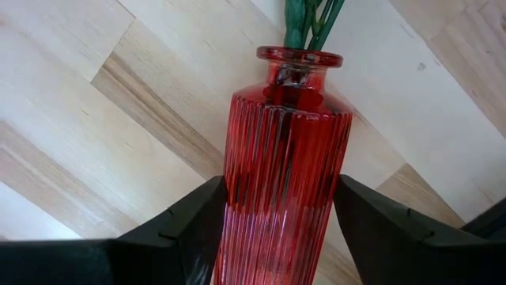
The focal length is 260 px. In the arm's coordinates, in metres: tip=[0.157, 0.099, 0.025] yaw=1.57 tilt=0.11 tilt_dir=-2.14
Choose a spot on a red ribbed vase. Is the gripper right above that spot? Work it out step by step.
Red ribbed vase: pixel (278, 174)
Spot straight below the gripper: (281, 186)
Offset right in the picture ≈ -0.001 m
Offset up in the picture ≈ 0.010 m
Picture right, in the arm's axes = (cos(yaw), sin(yaw)) = (cos(1.57), sin(1.57)) = (0.001, 1.000)
Picture up, in the arm's axes = (-sin(yaw), cos(yaw)) = (-1.000, 0.001)
Move = offset right · picture right + offset up · picture up = -0.001 · (0.001, 1.000) + 0.010 · (-1.000, 0.001) = (-0.010, -0.001) m
New position = tip + move = (0.157, 0.099) + (-0.010, -0.001) = (0.147, 0.098) m
Distance to move = √((-0.010)² + (-0.001)²) = 0.010 m
Lined up (within 0.02 m)? 0.010 < 0.02, so yes
